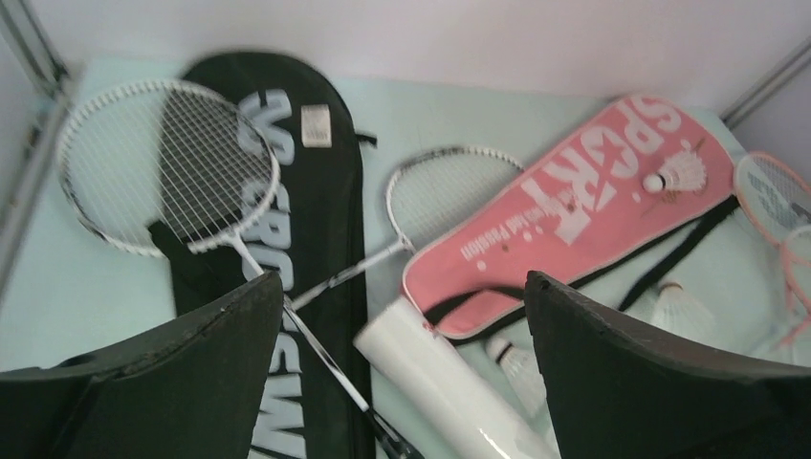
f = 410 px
What lateral offset do the fingertips have to make up to be aligned with the black cover @ (305, 238)?
Options: 110mm to the left | 110mm to the right
110mm to the left
Is the white shuttlecock @ (516, 360) left or right of the gripper, and by how much?
Options: 111mm to the right | 111mm to the left
111mm to the right
Forward distance along the approach axis, fingertips to the white-framed racket @ (449, 181)?
Options: 178mm | 324mm | 590mm
324mm
How much left-right adjustment before the fingers are lined up with the white racket handle @ (401, 246)? Roughly is fine.
5mm to the left
Need the left-right offset of the white-framed racket @ (449, 181) wrt the fingertips.
Options: 58mm to the left | 58mm to the right
58mm to the right
